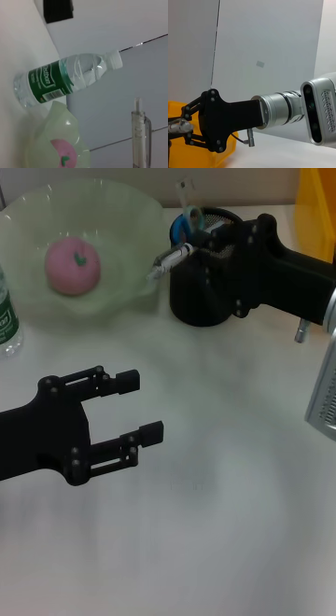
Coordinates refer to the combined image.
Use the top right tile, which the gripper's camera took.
**Between the point at (267, 159) and the point at (282, 148), how much farther out is the latter? Use centimeters.**
10.2 cm.

**Measure how much further back the point at (317, 64) is relative to the pale wall located at (275, 42). Use centimeters.**
154.0 cm.

**Work out how far the point at (282, 148) is from the point at (250, 97). Use centimeters.**
24.8 cm.

**What's the distance to the point at (288, 44) from the camera position? Use centimeters.**
80.7 cm.

